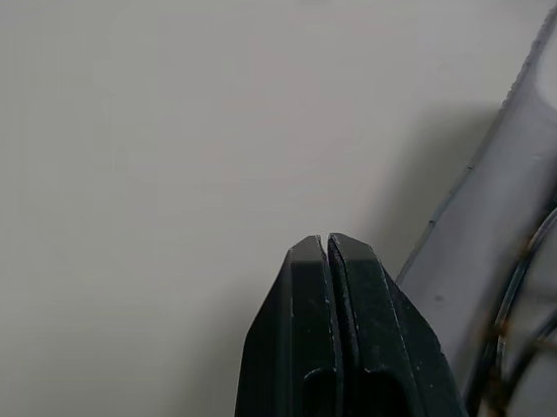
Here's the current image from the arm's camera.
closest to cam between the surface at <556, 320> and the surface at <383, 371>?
The surface at <383, 371>.
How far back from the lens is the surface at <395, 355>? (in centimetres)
5.9 centimeters.
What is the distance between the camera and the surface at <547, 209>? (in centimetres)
11.9 centimeters.
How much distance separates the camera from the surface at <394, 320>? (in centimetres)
6.5 centimeters.
